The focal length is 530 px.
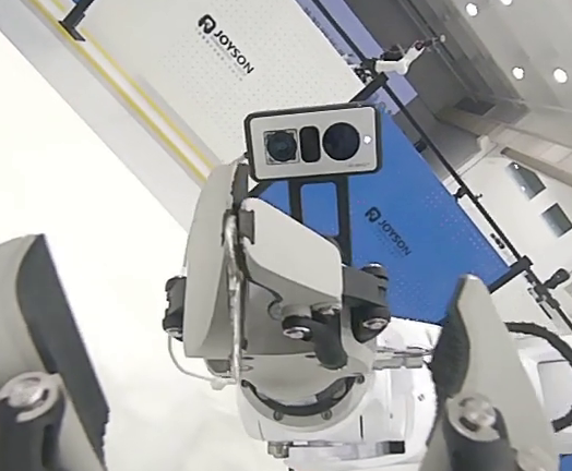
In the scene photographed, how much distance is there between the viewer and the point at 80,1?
9.248 feet

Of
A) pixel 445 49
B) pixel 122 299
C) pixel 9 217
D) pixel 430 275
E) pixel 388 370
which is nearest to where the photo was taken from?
pixel 388 370

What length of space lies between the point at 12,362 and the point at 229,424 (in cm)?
40.3

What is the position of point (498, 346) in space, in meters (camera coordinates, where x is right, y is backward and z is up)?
(0.042, -0.103, -0.022)

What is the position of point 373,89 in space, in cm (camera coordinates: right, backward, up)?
(49.0, -299.8, 81.1)

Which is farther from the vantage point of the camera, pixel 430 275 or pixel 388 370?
pixel 430 275

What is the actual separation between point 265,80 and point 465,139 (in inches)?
198.29

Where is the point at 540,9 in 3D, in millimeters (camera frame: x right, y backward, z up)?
(3015, -6363, 2676)

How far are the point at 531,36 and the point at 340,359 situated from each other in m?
7.787

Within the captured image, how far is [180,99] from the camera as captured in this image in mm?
3016

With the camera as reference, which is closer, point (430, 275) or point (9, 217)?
point (9, 217)

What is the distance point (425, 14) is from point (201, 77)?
5.436 m

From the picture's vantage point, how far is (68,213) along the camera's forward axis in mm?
465

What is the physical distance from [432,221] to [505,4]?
4.977 meters

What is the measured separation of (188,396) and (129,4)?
2.860 metres

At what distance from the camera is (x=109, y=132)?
2.558 metres

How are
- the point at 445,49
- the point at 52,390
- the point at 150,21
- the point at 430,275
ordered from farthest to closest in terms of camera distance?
the point at 445,49 > the point at 430,275 > the point at 150,21 > the point at 52,390

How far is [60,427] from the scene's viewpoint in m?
0.080

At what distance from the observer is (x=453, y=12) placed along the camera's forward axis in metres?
7.302

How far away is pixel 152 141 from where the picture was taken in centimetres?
296.0

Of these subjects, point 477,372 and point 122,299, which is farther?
point 122,299

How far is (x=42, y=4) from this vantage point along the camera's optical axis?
2828 mm

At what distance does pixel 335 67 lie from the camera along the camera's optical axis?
2.923 m
